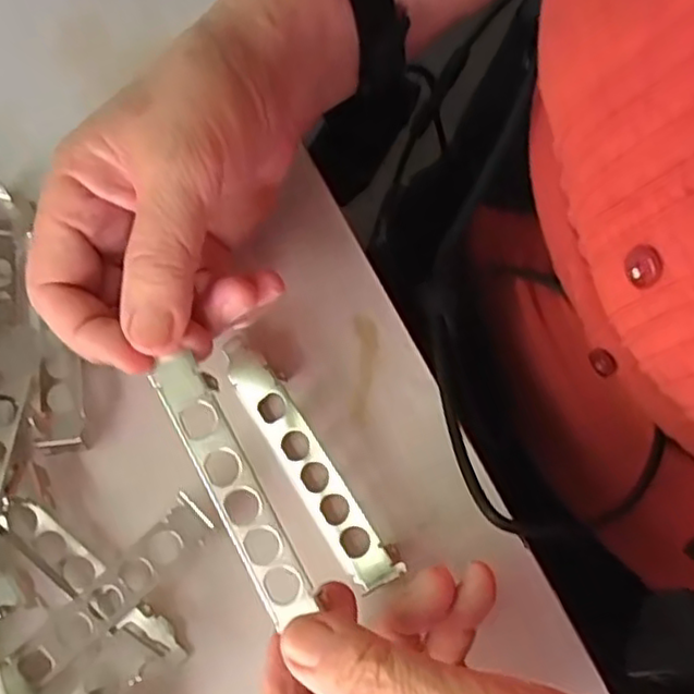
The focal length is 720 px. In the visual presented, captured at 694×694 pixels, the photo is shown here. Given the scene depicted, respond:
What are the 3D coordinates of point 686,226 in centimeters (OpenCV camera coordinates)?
(9.9, -3.4, 22.7)

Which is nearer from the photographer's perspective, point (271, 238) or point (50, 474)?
point (50, 474)

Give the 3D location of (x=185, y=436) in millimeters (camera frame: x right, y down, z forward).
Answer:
(-58, 32, 255)

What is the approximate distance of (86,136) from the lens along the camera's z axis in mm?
268

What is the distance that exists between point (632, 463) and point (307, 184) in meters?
0.201

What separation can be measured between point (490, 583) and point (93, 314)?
17.0 cm

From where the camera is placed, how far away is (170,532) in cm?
27.5

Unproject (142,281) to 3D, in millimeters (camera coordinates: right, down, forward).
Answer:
(-70, -21, 252)

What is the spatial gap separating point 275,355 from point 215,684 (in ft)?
0.455

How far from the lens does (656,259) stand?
9.32 inches

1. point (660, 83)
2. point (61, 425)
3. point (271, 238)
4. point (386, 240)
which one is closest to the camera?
point (660, 83)

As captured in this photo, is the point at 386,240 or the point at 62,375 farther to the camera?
the point at 386,240

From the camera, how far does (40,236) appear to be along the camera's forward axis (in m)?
0.265

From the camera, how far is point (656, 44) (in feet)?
0.720

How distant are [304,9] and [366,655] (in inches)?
9.31

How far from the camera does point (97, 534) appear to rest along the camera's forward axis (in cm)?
28.4

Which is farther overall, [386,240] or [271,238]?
[386,240]

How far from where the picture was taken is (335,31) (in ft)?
1.049

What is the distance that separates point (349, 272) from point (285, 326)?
3.7 cm

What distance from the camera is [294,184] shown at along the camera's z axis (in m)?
0.330

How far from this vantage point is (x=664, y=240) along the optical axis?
0.233 metres

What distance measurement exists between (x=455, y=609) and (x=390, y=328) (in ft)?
0.429

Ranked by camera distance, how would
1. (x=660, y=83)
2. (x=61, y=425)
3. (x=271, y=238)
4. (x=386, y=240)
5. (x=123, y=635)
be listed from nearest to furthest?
(x=660, y=83) < (x=123, y=635) < (x=61, y=425) < (x=271, y=238) < (x=386, y=240)
